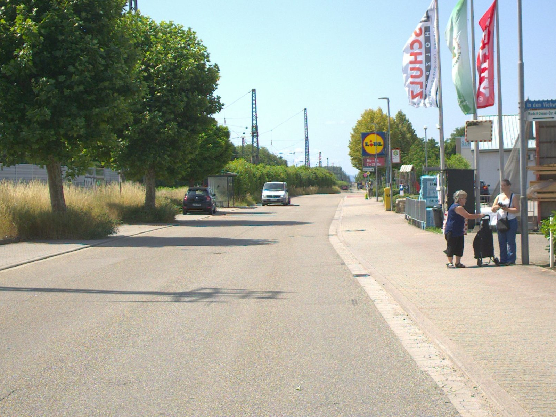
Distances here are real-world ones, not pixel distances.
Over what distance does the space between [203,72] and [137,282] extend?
1333 inches

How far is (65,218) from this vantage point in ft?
122

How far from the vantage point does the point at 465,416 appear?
26.5 feet

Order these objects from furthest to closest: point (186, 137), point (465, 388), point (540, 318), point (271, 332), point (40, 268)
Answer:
1. point (186, 137)
2. point (40, 268)
3. point (540, 318)
4. point (271, 332)
5. point (465, 388)

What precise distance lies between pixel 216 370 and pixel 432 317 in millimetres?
4553

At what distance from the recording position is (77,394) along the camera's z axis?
906 cm

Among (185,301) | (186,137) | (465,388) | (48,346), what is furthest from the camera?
(186,137)

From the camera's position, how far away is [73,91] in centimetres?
3802

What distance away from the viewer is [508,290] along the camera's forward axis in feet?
57.1

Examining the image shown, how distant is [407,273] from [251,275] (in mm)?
2823

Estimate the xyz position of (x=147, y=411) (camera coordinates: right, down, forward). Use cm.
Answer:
(-91, 140, 827)

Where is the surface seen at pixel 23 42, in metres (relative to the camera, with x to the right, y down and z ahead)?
(-7.56, -4.91, 35.45)

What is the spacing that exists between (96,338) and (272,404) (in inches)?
169

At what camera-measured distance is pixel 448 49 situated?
1574 inches

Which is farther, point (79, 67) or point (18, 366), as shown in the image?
point (79, 67)

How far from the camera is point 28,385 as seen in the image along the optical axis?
9.27 m

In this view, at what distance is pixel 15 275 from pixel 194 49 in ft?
110

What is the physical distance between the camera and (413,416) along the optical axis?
804 cm

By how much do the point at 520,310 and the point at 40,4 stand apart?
24.8 m

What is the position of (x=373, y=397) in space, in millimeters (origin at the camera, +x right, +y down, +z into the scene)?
(710, 1396, 8870)

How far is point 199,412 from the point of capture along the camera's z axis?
825 cm

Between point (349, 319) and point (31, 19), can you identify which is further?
point (31, 19)
